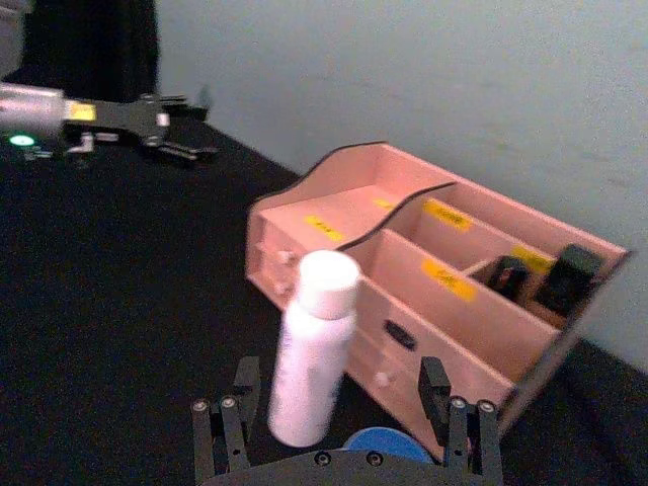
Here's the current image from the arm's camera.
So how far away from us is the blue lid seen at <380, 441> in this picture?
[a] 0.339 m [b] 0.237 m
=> [b]
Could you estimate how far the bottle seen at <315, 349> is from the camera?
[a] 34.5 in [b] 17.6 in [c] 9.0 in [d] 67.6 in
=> [c]
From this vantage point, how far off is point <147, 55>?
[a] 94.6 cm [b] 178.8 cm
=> [a]
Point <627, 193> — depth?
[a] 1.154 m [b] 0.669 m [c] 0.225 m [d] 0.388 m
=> [d]
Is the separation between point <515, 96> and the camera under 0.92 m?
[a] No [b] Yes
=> [b]
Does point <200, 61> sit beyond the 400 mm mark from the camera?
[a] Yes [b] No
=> [a]
